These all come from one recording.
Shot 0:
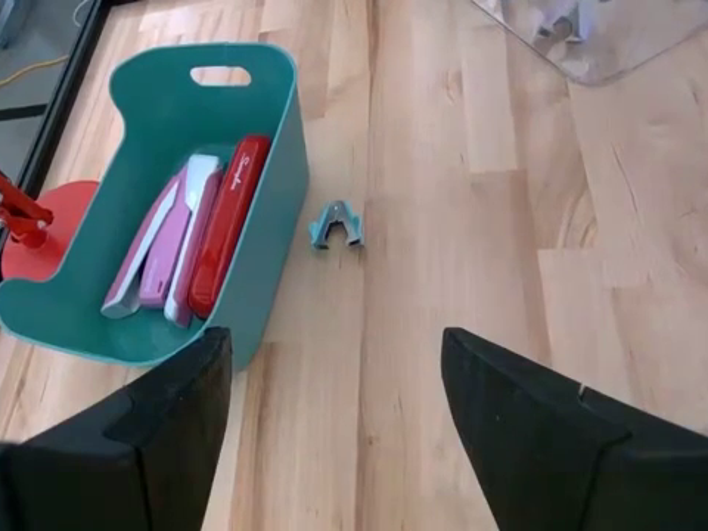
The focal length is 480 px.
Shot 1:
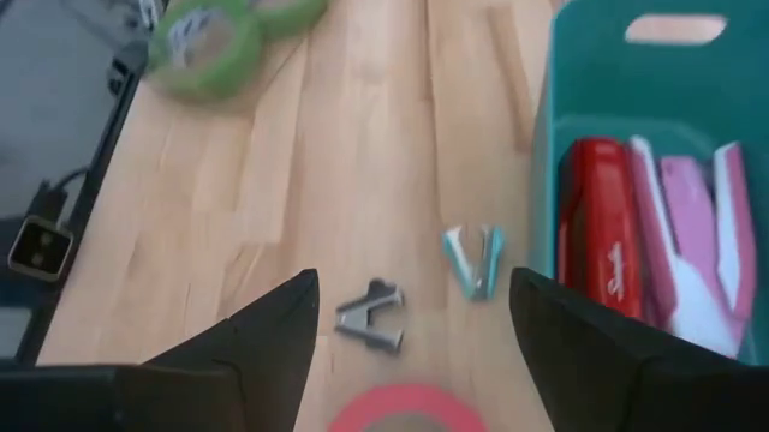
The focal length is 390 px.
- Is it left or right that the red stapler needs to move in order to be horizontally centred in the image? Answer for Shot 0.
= right
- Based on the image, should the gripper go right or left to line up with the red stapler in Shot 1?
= right
